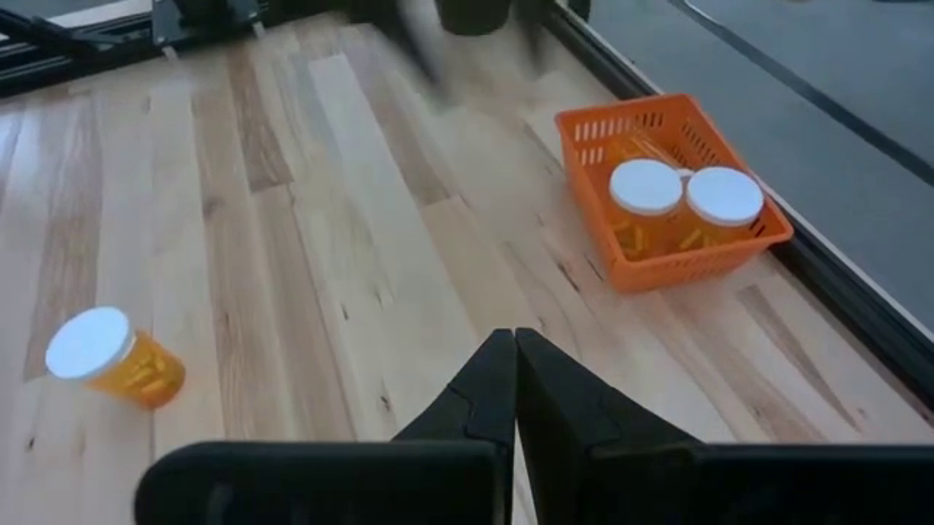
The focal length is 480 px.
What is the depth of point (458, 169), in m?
0.42
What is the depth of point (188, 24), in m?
0.56
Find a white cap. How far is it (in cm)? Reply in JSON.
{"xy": [92, 341], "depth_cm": 27.0}
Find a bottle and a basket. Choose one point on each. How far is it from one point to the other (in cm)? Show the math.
Bottle: pixel (647, 188), depth: about 30.6 cm
Basket: pixel (666, 118), depth: about 38.4 cm
Difference across the image: about 8.3 cm
Depth difference = 38.4 - 30.6 = 7.8 cm
Total distance = sqrt(difference across the image^2 + depth difference^2) = sqrt(8.3^2 + 7.8^2) = 11.4 cm
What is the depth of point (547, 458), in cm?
7.6
